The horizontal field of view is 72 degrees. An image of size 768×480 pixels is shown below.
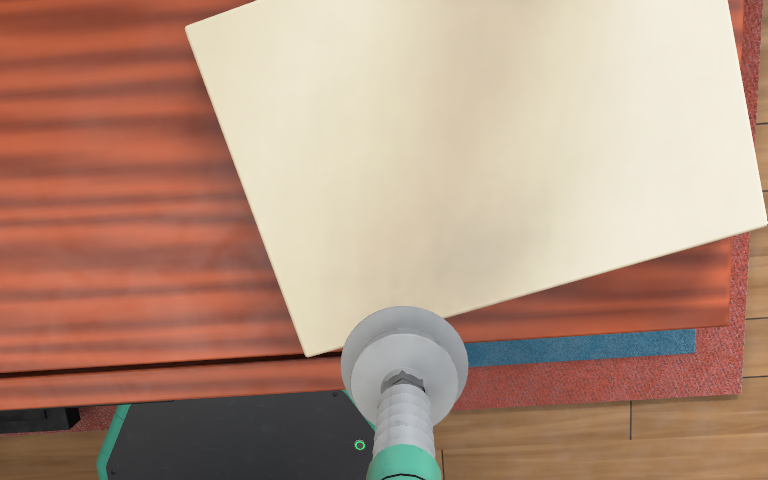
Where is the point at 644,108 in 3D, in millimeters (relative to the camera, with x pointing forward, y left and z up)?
(225, -111, 56)

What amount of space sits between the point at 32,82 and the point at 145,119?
2.30 inches

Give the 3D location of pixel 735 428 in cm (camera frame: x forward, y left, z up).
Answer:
(112.3, -75.0, -40.2)

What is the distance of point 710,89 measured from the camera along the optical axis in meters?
0.222

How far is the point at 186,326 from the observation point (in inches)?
11.25

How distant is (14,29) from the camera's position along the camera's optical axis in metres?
0.257

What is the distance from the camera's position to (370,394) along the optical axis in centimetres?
17.1

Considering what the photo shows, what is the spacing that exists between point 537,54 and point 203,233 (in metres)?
0.184

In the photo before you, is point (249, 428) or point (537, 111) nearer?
point (537, 111)

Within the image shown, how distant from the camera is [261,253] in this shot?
276mm

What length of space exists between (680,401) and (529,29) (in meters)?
1.144

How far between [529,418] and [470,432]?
0.131m

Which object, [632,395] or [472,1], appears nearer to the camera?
[472,1]

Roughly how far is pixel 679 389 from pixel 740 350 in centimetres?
14.3

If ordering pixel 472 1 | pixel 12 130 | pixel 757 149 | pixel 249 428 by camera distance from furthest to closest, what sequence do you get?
1. pixel 757 149
2. pixel 249 428
3. pixel 12 130
4. pixel 472 1

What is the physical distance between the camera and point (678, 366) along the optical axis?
1.086 m

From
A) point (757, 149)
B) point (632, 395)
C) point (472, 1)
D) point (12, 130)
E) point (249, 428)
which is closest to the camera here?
point (472, 1)

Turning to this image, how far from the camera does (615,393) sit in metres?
1.104

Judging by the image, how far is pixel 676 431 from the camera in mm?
1130

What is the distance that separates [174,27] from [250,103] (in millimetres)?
65

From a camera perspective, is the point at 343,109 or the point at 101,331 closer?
the point at 343,109

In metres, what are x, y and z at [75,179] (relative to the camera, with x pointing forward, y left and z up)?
(0.272, 0.159, 0.031)

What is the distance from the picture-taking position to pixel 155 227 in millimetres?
275
